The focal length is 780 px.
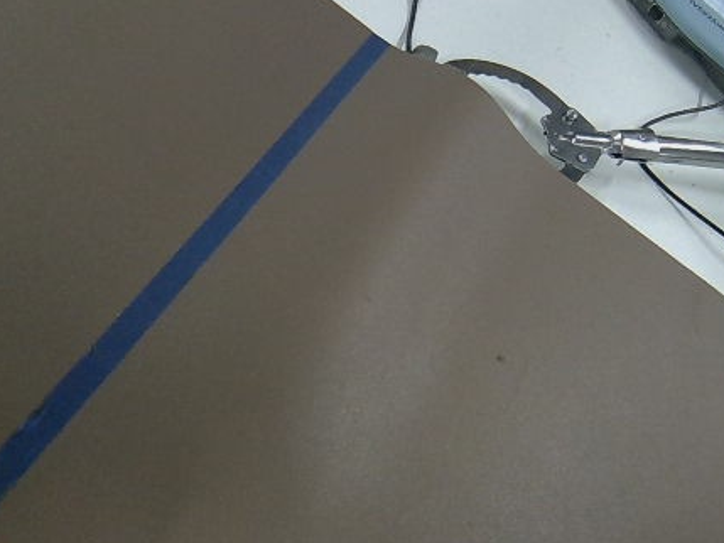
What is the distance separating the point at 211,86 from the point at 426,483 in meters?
0.180

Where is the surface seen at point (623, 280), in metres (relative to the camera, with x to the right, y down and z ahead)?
(0.123, 0.004, 0.368)

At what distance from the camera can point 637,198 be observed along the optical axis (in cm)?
58.1

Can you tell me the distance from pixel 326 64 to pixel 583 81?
1.077 feet

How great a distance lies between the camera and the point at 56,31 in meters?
0.310

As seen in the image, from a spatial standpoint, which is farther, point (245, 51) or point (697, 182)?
point (697, 182)

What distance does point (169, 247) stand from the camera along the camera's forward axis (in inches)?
11.13

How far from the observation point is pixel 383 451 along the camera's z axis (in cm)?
27.6

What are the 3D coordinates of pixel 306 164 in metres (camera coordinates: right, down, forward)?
(-0.023, -0.044, 0.326)

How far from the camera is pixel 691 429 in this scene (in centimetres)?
34.0

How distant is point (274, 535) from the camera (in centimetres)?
24.6

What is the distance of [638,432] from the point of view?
0.327 m

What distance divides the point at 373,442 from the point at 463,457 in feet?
0.119

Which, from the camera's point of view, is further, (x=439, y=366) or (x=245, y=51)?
(x=245, y=51)

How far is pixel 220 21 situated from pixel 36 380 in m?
0.181

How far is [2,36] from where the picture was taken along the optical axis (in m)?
0.299

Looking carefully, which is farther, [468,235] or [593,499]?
[468,235]

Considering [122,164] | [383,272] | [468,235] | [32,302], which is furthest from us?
[468,235]

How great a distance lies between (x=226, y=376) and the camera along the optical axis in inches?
10.50

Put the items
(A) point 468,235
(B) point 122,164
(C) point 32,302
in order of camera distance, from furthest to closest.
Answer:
(A) point 468,235, (B) point 122,164, (C) point 32,302

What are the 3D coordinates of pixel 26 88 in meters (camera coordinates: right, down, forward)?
(-0.122, -0.067, 0.292)

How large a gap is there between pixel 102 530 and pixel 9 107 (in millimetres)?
155

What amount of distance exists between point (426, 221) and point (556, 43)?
35.9 cm
